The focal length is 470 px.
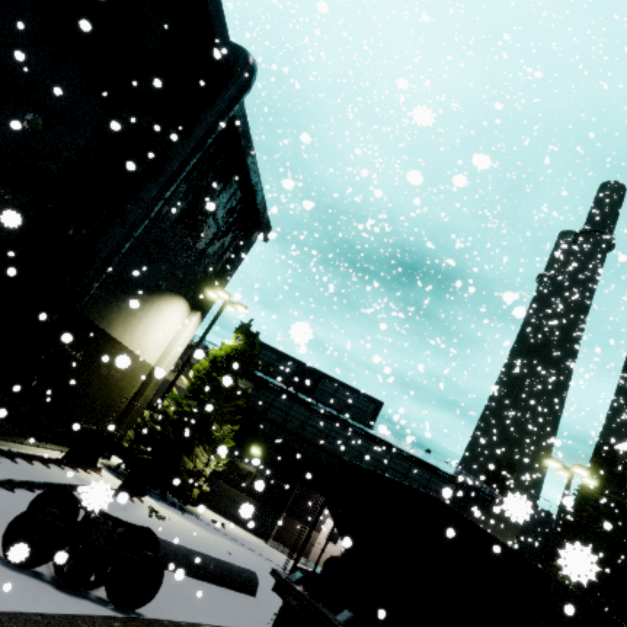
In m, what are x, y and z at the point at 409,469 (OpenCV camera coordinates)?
(5.63, 8.99, 26.45)

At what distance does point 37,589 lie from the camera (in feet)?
26.6

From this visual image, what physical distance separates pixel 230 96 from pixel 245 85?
0.86 metres

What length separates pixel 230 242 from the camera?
27.3 meters

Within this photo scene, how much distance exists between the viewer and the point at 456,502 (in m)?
25.5

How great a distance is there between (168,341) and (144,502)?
9260 mm

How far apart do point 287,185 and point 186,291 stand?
64.3 feet

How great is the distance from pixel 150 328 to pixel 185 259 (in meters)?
3.78

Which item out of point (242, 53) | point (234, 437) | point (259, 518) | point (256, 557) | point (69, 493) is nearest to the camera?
point (69, 493)

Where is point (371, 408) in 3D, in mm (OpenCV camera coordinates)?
(3998, 6330, 30836)

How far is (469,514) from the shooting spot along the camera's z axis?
82.9 ft

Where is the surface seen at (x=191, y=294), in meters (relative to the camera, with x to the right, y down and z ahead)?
(-6.53, -1.01, 25.85)

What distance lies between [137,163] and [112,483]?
12403 millimetres

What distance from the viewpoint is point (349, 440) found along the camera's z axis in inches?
1071

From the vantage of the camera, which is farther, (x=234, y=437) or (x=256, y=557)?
(x=234, y=437)

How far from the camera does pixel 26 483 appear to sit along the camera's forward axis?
12572mm

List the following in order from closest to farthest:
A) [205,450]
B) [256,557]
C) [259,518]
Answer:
[256,557]
[205,450]
[259,518]

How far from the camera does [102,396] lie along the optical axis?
73.6 ft

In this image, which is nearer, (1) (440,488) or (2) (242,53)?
(2) (242,53)

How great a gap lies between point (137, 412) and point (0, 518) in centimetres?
1515

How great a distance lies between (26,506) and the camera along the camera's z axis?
11614 mm

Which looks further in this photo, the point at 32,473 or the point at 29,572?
the point at 32,473

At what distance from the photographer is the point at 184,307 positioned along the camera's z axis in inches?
1014
